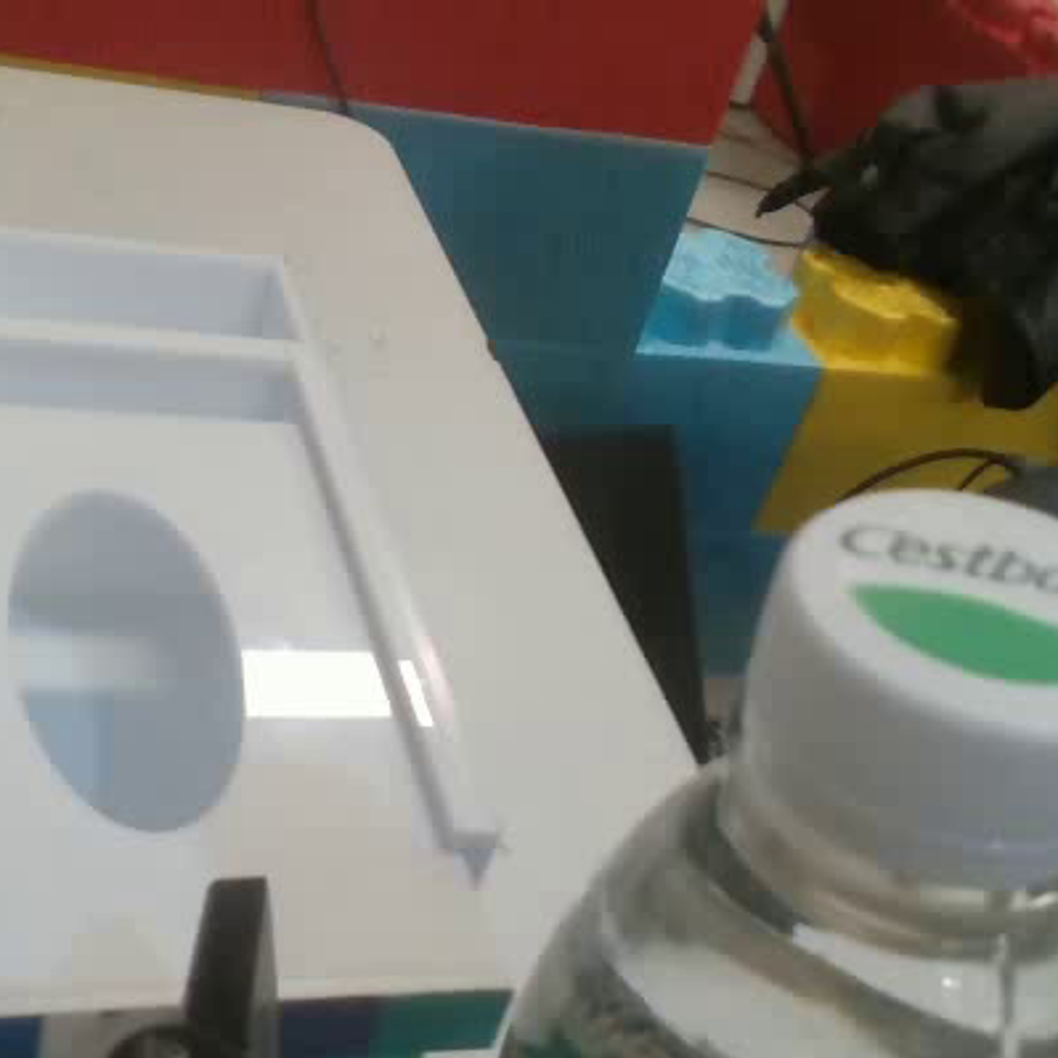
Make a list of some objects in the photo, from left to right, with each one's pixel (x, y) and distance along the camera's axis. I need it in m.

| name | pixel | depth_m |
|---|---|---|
| blue foam block | [552, 237] | 1.060 |
| blue foam block | [719, 359] | 1.156 |

